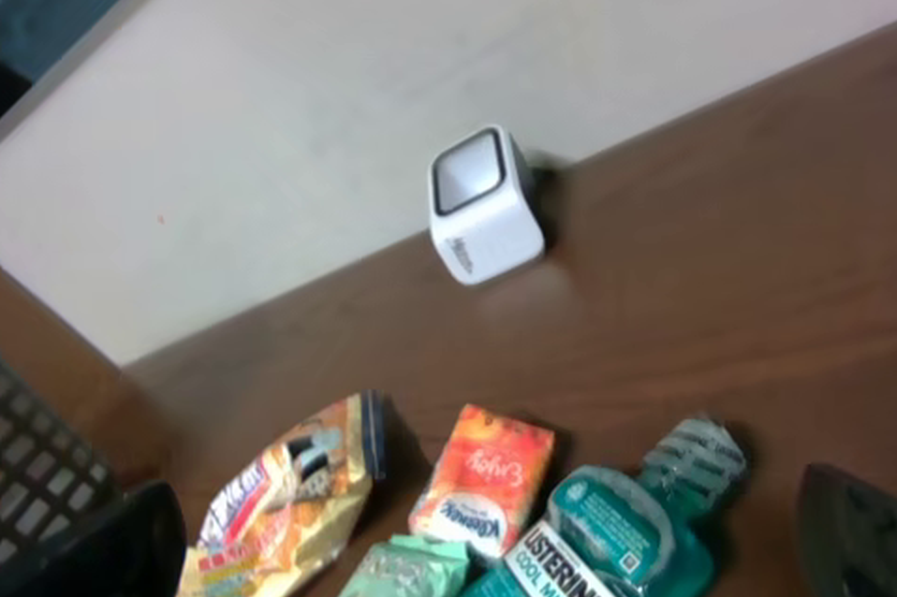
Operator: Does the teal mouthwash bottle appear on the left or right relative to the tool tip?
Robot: right
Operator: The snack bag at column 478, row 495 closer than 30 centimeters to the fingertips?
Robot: yes
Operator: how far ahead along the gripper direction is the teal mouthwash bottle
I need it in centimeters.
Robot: 9.0
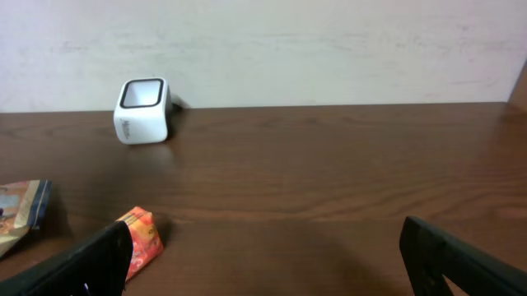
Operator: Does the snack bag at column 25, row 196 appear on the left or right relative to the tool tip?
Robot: left
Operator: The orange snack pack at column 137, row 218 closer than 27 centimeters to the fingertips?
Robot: yes
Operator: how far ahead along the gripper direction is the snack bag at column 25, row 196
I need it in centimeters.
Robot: 18.2
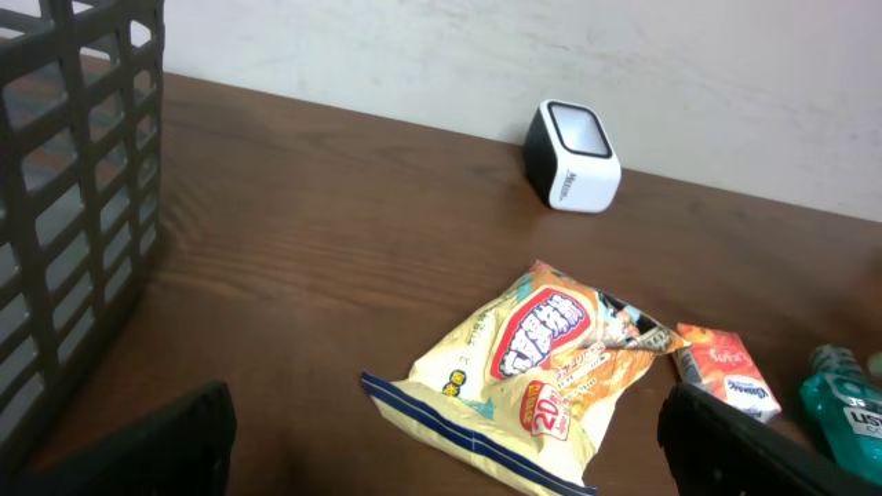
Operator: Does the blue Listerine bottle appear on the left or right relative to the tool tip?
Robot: right
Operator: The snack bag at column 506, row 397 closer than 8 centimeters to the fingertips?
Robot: no
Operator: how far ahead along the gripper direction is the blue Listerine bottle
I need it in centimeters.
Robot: 17.2
